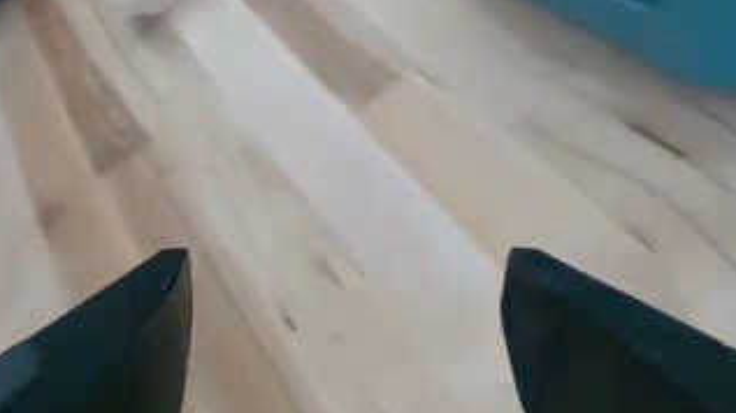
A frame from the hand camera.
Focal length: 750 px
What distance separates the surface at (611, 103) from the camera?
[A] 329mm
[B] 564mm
A
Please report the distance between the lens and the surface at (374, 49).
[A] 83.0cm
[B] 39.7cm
B
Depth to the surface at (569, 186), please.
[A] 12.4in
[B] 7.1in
A
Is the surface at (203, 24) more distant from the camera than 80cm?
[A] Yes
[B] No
B
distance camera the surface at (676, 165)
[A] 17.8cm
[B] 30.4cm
B
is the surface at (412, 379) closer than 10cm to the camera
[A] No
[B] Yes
A
